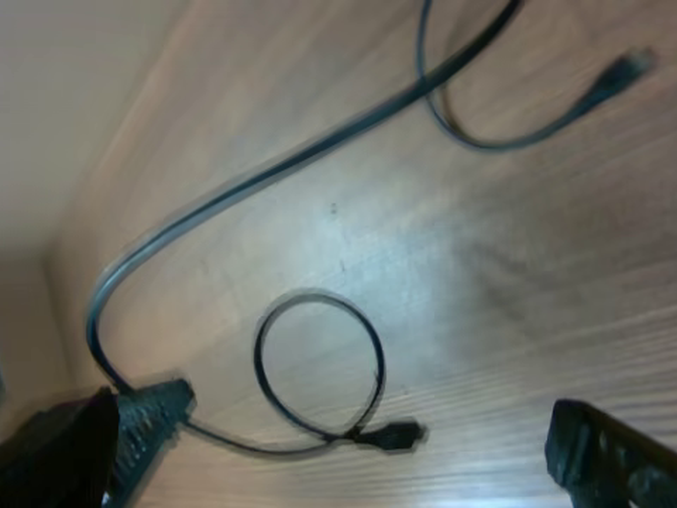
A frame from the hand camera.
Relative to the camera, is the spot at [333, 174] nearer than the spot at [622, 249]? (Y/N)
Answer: N
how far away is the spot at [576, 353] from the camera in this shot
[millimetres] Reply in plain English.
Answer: I'd estimate 308 millimeters.
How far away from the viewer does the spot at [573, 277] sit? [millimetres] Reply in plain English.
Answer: Roughly 304 millimeters.
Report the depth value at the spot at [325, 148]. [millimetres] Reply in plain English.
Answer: I'd estimate 436 millimeters.
